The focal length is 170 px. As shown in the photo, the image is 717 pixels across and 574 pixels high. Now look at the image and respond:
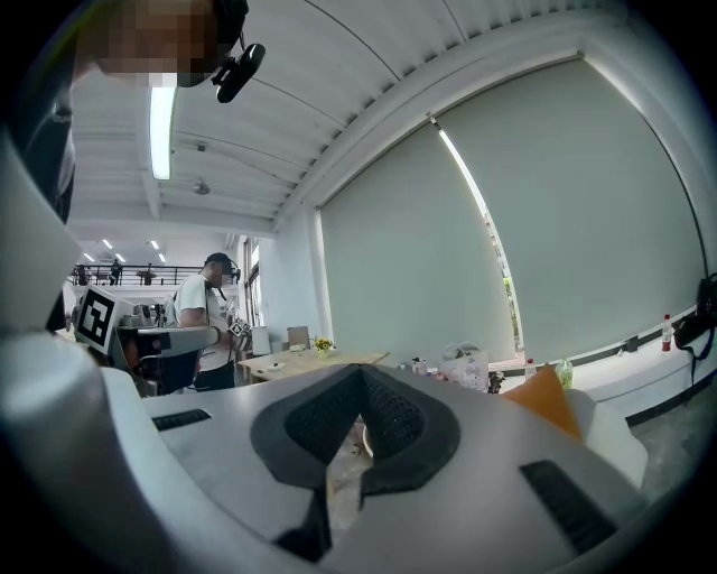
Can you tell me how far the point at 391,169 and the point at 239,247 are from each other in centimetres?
767.4

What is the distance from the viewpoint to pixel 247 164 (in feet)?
5.21

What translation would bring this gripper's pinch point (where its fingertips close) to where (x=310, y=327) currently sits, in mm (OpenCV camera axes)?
(-592, 517, 1938)

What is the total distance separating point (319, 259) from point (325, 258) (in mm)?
73

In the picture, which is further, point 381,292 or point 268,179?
point 268,179

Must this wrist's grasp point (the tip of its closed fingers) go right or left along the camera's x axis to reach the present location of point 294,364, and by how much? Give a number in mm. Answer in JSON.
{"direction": "left", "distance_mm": 510}

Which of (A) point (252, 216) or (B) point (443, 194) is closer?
(B) point (443, 194)

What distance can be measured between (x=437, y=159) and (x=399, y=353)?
167.8cm

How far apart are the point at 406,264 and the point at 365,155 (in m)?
1.22

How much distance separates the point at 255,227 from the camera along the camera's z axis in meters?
2.72

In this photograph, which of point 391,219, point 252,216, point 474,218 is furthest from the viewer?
point 252,216

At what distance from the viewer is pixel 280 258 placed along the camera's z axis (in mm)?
2770

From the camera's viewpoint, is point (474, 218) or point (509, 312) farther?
point (474, 218)

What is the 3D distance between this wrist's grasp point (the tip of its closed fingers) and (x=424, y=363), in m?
1.17

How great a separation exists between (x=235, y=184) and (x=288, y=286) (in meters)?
1.67

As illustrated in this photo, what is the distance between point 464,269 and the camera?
1066 millimetres

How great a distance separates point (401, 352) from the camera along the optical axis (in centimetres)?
140.6

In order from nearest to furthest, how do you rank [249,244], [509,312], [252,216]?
[509,312] < [252,216] < [249,244]

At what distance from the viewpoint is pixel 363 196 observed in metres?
1.70

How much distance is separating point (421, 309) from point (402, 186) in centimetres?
108.1

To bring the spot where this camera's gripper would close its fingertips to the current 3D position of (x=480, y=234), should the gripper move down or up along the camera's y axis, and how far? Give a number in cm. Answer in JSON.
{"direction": "up", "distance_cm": 37.2}

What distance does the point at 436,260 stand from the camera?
1.20m

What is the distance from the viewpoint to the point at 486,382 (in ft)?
2.81

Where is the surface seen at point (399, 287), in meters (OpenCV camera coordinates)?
(0.346, 0.045, 1.429)

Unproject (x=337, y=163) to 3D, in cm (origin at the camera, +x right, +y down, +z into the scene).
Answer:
(-24.3, -137.7, 172.4)

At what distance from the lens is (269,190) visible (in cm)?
215.4

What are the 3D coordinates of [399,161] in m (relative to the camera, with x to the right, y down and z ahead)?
(0.381, -1.132, 1.384)
